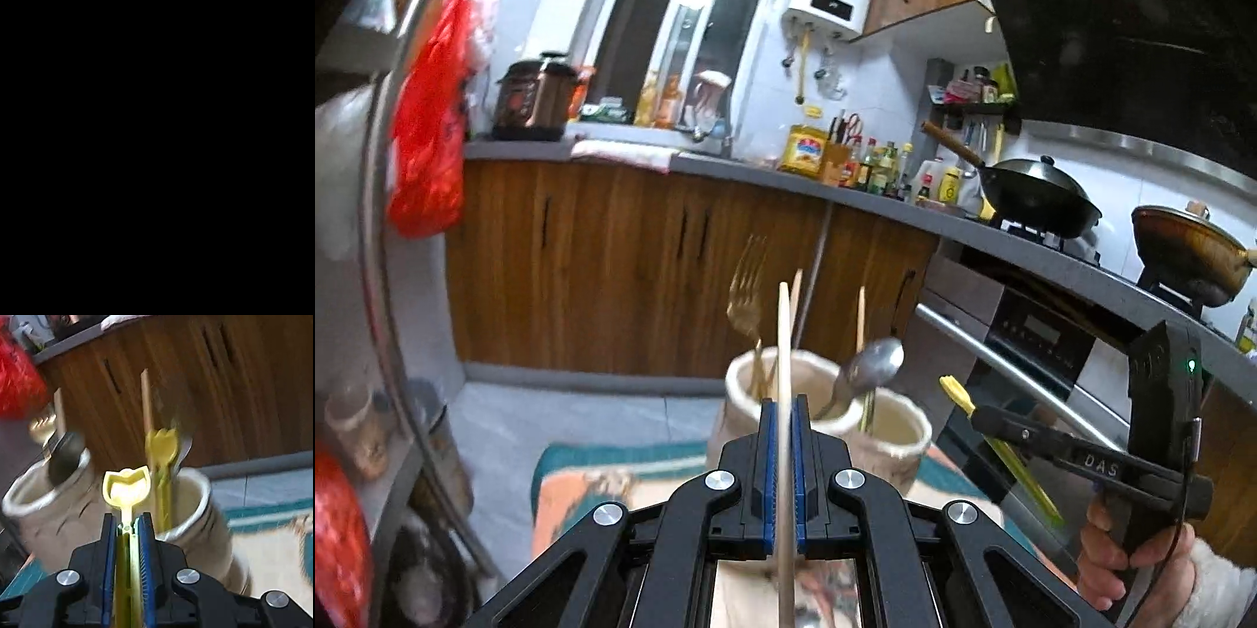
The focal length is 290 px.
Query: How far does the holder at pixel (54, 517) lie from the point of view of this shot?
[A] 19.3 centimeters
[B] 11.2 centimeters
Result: A
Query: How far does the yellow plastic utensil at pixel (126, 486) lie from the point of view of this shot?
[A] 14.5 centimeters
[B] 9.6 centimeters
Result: A
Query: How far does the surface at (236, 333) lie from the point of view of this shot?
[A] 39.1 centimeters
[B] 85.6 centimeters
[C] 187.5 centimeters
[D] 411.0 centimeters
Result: B
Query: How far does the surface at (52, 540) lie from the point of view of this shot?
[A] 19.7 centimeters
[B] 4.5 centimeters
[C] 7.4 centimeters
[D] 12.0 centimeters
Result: A
